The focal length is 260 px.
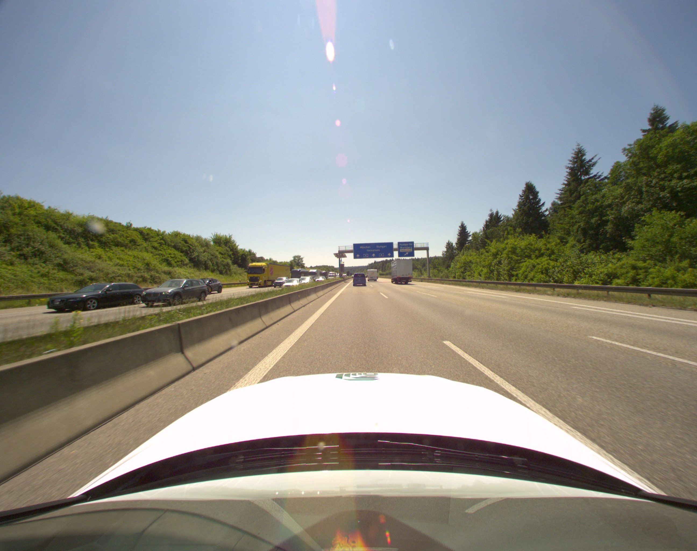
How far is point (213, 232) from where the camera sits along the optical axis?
59.6 m

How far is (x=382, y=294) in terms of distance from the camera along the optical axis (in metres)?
20.0

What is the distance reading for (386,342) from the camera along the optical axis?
18.7 feet

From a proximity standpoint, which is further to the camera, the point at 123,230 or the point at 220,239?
the point at 220,239

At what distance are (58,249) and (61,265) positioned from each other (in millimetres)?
1876

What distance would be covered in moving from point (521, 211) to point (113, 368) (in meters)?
80.2

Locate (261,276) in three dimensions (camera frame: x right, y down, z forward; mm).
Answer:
(-14127, 473, 40083)

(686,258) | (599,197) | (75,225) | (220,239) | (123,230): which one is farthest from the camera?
(220,239)

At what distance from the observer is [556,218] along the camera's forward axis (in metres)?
65.7

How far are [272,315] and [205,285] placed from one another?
12714 millimetres

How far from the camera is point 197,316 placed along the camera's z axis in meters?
4.87

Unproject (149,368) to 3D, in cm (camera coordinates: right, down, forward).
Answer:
(-280, 128, 357)

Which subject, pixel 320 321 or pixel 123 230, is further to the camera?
pixel 123 230

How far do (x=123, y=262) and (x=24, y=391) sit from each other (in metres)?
36.3

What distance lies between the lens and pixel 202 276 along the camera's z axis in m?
43.5

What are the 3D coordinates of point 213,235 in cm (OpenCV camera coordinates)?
(-3201, -878, 5979)

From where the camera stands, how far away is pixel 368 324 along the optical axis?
7.87 m

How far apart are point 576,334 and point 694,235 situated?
18.9m

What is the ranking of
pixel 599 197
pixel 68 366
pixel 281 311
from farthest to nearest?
pixel 599 197
pixel 281 311
pixel 68 366

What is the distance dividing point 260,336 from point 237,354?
1516mm

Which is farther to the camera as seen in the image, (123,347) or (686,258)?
(686,258)

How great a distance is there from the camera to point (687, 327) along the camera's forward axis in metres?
6.61

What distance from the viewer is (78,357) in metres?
2.71
